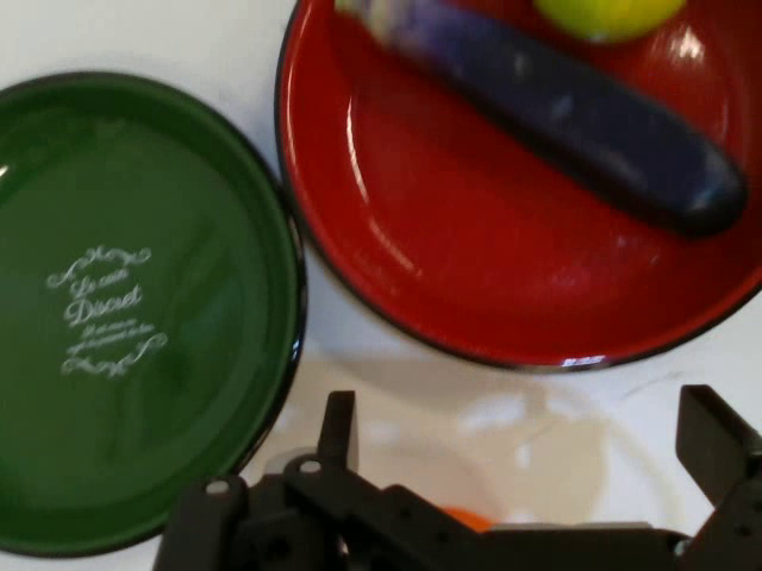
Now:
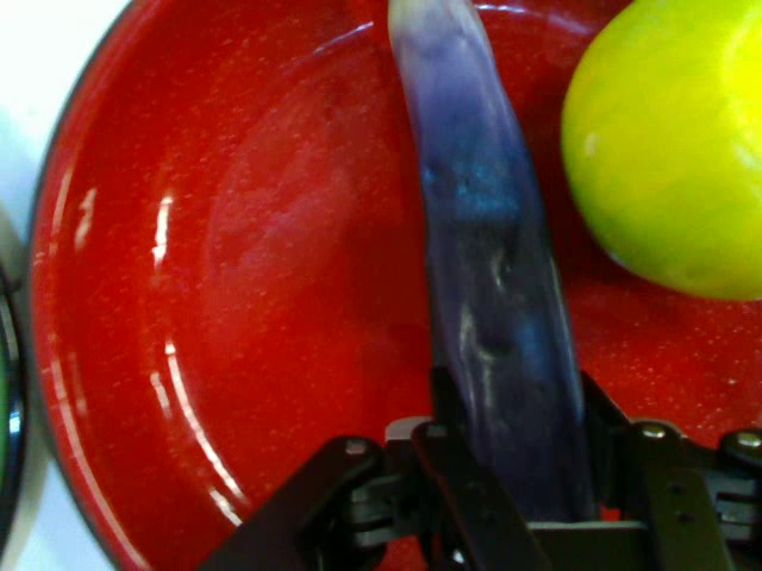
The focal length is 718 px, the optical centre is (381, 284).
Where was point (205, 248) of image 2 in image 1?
[369, 136]
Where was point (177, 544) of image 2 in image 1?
[405, 295]
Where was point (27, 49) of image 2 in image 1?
[234, 54]
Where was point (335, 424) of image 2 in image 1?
[476, 217]
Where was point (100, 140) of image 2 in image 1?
[303, 79]
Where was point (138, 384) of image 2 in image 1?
[355, 220]
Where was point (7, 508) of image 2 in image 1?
[303, 298]
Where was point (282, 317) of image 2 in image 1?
[426, 164]
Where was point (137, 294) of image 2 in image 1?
[339, 170]
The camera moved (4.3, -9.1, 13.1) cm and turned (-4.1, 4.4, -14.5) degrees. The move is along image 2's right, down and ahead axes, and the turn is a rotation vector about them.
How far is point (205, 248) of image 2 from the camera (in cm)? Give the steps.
Match in image 1: (369, 136)
Lens distortion: small
Corrected for the turn = (369, 136) rotated by (4.1, -4.4, 14.5) degrees = (358, 76)
Parallax in y = 76 - 248 = -172 px
Pixels from centre = 76 - 284 = -208 px
Depth = (focal length × move down - pixels from centre × move ahead) / parallax = (718 × (-9.1) - (-208) × 13.1) / (-172) = (-6533.8 - (-2724.8)) / (-172) = -3809 / (-172) = 22.1 cm
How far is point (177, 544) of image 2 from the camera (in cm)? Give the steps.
Match in image 1: (405, 295)
Lens distortion: small
Corrected for the turn = (405, 295) rotated by (4.1, -4.4, 14.5) degrees = (353, 243)
Parallax in y = 243 - 544 = -301 px
Pixels from centre = 243 - 284 = -41 px
Depth = (focal length × move down - pixels from centre × move ahead) / parallax = (718 × (-9.1) - (-41) × 13.1) / (-301) = (-6533.8 - (-537.1)) / (-301) = -5996.7 / (-301) = 19.9 cm
